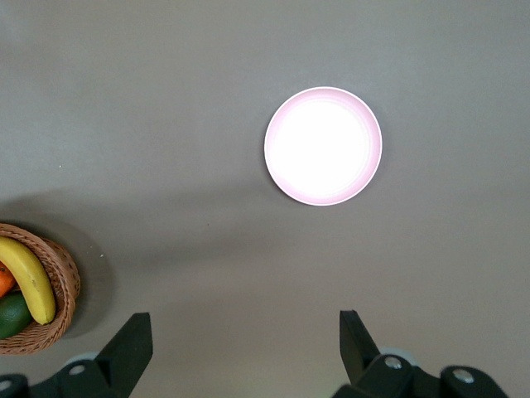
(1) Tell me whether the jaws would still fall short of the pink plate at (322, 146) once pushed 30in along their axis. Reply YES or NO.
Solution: NO
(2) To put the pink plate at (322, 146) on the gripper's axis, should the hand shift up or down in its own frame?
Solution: The gripper should go up.
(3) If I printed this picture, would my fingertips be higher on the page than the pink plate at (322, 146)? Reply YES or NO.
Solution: NO.
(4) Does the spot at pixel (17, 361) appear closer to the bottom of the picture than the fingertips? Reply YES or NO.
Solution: YES.
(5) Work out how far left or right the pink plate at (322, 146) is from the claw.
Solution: 4in to the right, approximately.
